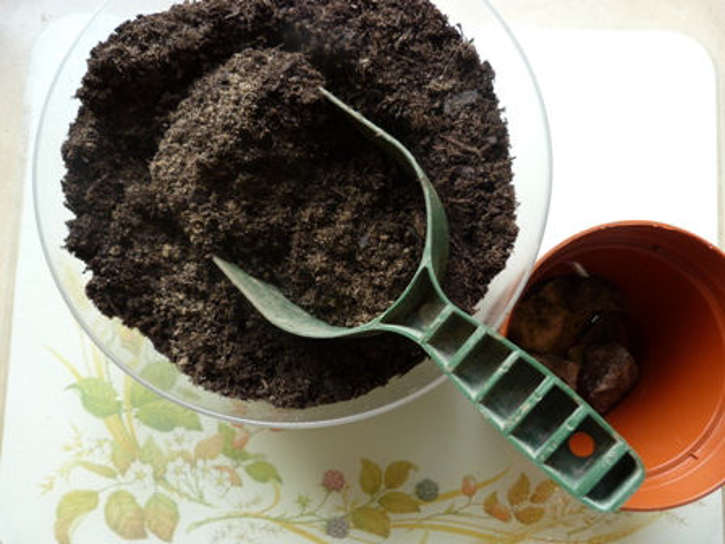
Ranking the spot at <635, 319> and the plastic tool by distance from the camera, which comes out farther?
The spot at <635, 319>
Less than 40in from the camera: is that where the spot at <423, 80> is? Answer yes or no.
Yes
I'm wondering how far the plastic tool at <476, 358> is from the spot at <538, 136>.
5.1in
